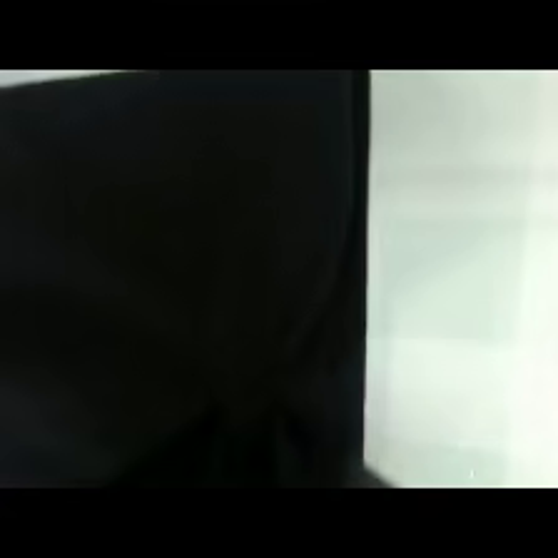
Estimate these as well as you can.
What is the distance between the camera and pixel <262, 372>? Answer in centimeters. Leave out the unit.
21.5

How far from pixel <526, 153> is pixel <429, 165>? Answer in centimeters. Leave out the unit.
2.6

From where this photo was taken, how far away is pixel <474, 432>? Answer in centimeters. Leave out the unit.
19.9

